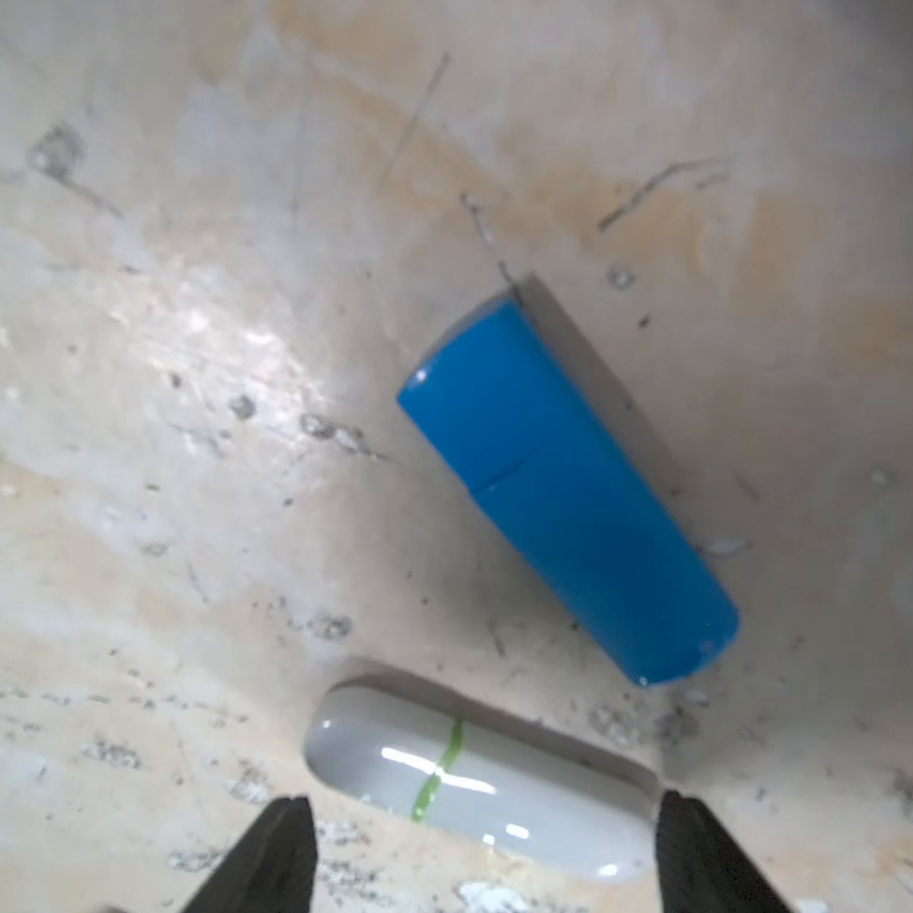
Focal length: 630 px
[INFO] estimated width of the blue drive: 0.6 in.
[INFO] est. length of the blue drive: 2.0 in.
